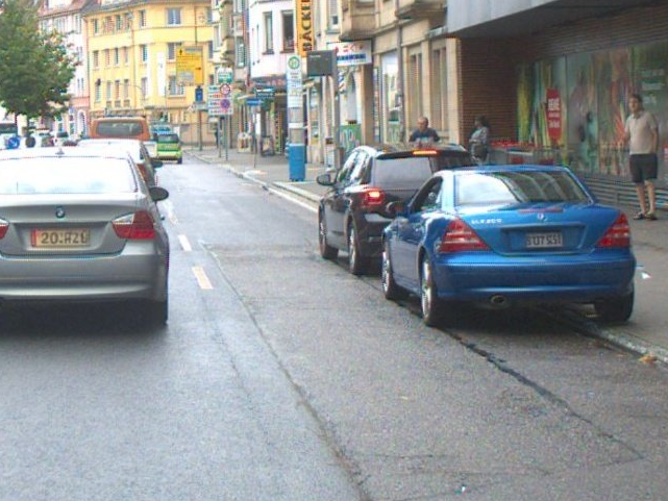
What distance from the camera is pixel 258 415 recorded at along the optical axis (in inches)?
372

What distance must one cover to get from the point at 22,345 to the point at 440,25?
2841cm

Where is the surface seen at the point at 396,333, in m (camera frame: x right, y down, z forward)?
(0.48, 0.61, 13.31)

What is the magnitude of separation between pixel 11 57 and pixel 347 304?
1723 inches

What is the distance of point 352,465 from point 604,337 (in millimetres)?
6048

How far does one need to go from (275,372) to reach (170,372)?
68 centimetres

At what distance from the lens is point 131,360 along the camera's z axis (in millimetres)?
11588

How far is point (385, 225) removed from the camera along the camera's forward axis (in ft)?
62.5

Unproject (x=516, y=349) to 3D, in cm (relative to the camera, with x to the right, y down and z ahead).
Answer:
(139, 72, 1333)

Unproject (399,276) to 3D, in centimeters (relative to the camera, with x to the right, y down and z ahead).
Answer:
(63, 24, 1658)

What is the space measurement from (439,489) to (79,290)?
17.7ft

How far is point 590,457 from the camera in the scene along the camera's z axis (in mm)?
8569

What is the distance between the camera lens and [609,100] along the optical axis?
98.5 ft

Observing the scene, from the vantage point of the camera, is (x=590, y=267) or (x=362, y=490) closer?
(x=362, y=490)

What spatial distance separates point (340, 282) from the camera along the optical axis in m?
17.8

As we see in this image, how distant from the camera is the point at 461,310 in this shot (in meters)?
14.1

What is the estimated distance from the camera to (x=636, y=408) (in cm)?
1005

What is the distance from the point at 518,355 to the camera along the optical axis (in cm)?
1250

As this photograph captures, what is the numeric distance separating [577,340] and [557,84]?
20.6m
